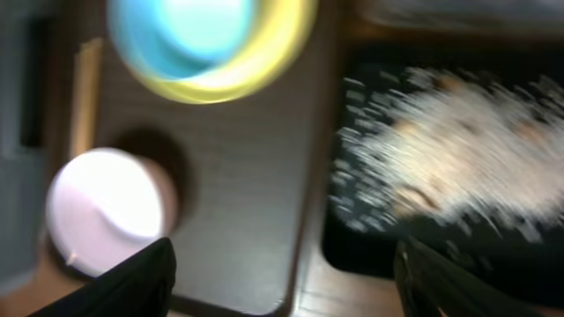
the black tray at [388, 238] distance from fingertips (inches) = 7.9
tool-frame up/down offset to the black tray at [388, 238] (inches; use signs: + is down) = 4.2
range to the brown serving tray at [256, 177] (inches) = 11.1
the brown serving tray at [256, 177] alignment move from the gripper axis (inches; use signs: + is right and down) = [-0.9, 2.5]
